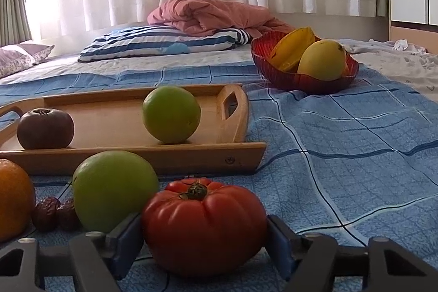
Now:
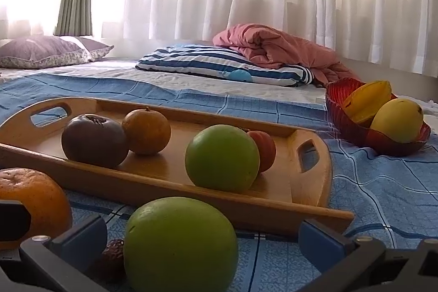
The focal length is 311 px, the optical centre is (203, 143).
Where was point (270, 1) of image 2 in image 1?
out of view
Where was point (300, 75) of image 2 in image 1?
[234, 37]
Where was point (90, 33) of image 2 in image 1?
[29, 38]
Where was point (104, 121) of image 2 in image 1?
[48, 111]
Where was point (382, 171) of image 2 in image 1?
[306, 108]
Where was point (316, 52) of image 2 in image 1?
[248, 12]
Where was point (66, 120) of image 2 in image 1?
[19, 120]
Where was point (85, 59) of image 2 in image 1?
[29, 63]
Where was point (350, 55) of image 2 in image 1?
[284, 9]
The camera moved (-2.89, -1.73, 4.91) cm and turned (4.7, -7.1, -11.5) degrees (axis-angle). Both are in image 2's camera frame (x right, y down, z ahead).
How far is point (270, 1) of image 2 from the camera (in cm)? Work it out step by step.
Same point in image 1: out of view, so can't triangulate
Depth by eye ~ 162.7 cm
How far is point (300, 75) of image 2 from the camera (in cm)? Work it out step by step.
Same point in image 1: (234, 37)
Lens distortion: too large to triangulate
Depth by eye ~ 114.4 cm
